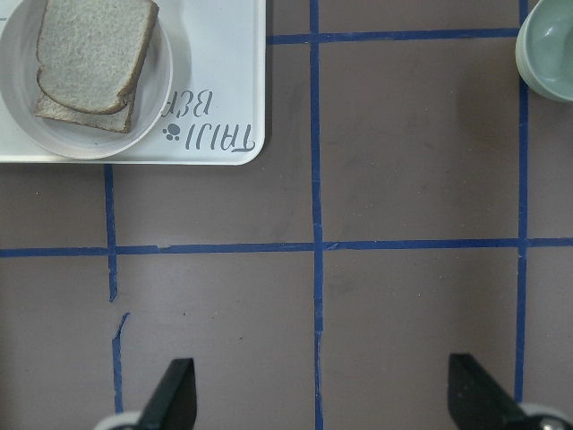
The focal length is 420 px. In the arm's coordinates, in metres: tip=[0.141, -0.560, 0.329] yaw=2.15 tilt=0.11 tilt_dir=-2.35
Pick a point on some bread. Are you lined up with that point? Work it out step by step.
Bread: pixel (92, 40)
Spot straight below the gripper: (306, 263)
Error right in the picture ≈ -0.220 m
Error up in the picture ≈ 0.244 m
Picture right, in the arm's axes = (cos(yaw), sin(yaw)) = (cos(2.15), sin(2.15)) = (-0.547, 0.837)
Picture up, in the arm's axes = (-sin(yaw), cos(yaw)) = (-0.837, -0.547)
Move = error right × picture right + error up × picture up = -0.220 × (-0.547, 0.837) + 0.244 × (-0.837, -0.547) = (-0.084, -0.318) m
Goal = tip + move = (0.141, -0.560) + (-0.084, -0.318) = (0.057, -0.878) m
Length of the move = √((-0.084)² + (-0.318)²) = 0.329 m
Lined up (within 0.02 m)? 0.329 ≥ 0.02, so no
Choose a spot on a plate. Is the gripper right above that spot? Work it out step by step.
Plate: pixel (72, 141)
Spot straight below the gripper: (306, 263)
Error right in the picture ≈ -0.272 m
Error up in the picture ≈ 0.149 m
Picture right, in the arm's axes = (cos(yaw), sin(yaw)) = (cos(2.15), sin(2.15)) = (-0.547, 0.837)
Picture up, in the arm's axes = (-sin(yaw), cos(yaw)) = (-0.837, -0.547)
Move = error right × picture right + error up × picture up = -0.272 × (-0.547, 0.837) + 0.149 × (-0.837, -0.547) = (0.024, -0.309) m
Goal = tip + move = (0.141, -0.560) + (0.024, -0.309) = (0.165, -0.869) m
Length of the move = √(0.024² + (-0.309)²) = 0.310 m
Lined up (within 0.02 m)? 0.310 ≥ 0.02, so no
